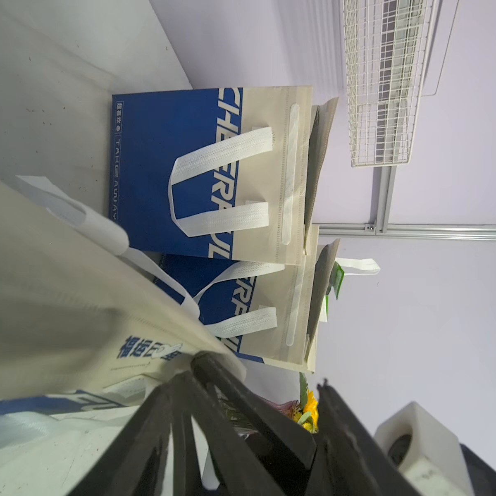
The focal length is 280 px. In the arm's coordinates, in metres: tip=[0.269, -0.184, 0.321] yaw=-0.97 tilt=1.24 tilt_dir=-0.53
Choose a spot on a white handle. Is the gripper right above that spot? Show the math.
White handle: pixel (238, 218)
Spot straight below the gripper: (104, 368)
Error right in the picture ≈ 0.201 m
Error up in the picture ≈ 0.066 m
Picture right, in the arm's axes = (cos(yaw), sin(yaw)) = (cos(-0.97), sin(-0.97)) = (0.565, -0.825)
Picture up, in the arm's axes = (-sin(yaw), cos(yaw)) = (0.825, 0.565)
Move = error right * picture right + error up * picture up = 0.201 * (0.565, -0.825) + 0.066 * (0.825, 0.565) = (0.168, -0.129) m
Goal = tip + move = (0.269, -0.184) + (0.168, -0.129) = (0.437, -0.313) m
Length of the move = sqrt(0.168^2 + (-0.129)^2) = 0.212 m
Lined up (within 0.02 m)? 0.212 >= 0.02, so no
